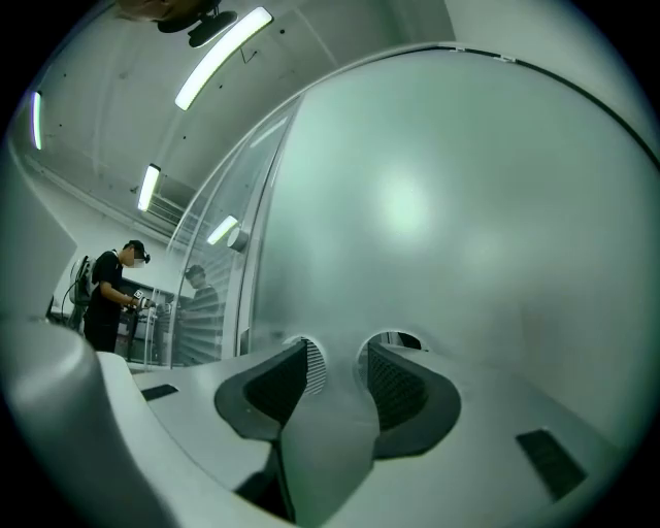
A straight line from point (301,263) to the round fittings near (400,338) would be 10 cm long.
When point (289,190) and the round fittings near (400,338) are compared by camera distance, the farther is point (289,190).
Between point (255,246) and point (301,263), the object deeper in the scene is point (255,246).
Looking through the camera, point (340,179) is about 16 cm away.
